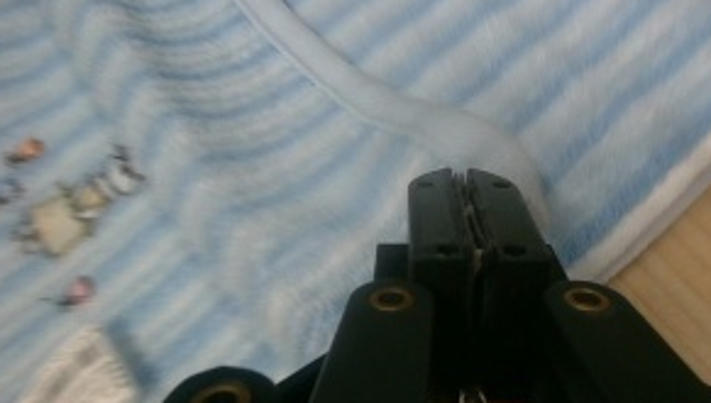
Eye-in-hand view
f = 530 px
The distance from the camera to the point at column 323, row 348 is 13.3 centimeters.
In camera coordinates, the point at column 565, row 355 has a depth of 6.3 centimeters.
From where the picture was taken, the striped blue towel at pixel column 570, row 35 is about 17.0 centimeters away.
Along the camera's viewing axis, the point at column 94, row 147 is 19.7 centimeters out.
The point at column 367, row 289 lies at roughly 7.6 centimeters from the camera.
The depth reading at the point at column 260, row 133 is 18.5 centimeters.
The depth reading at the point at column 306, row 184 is 17.2 centimeters.
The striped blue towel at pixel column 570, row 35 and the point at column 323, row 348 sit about 12.6 centimeters from each other.
